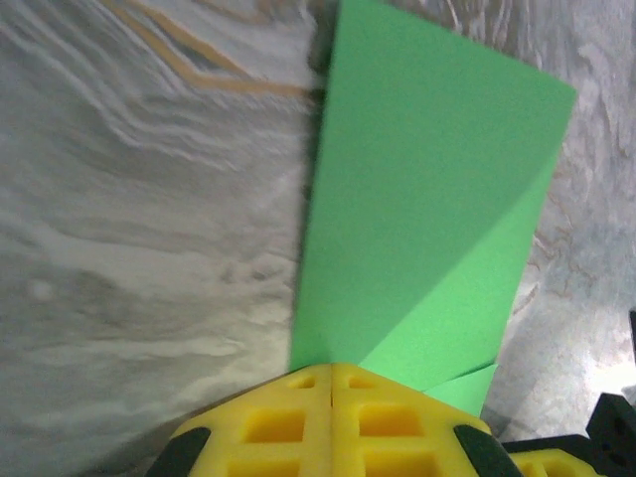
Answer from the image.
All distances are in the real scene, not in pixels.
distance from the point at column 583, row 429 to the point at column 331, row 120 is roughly 396 mm
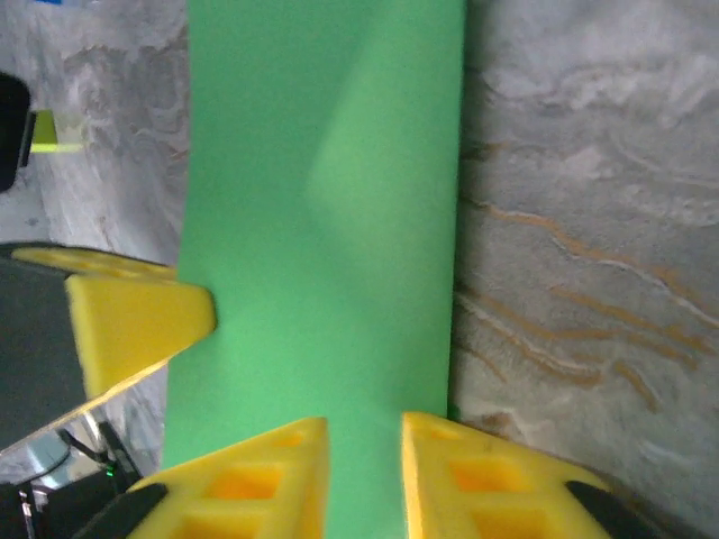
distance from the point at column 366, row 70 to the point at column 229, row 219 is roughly 65 mm
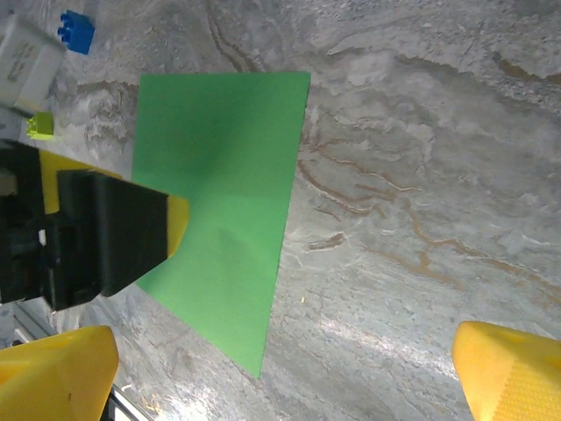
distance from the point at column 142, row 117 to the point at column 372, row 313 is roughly 262 mm
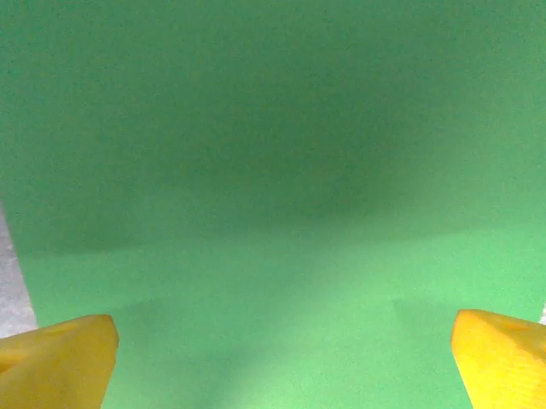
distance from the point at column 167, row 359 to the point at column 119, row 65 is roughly 111 mm
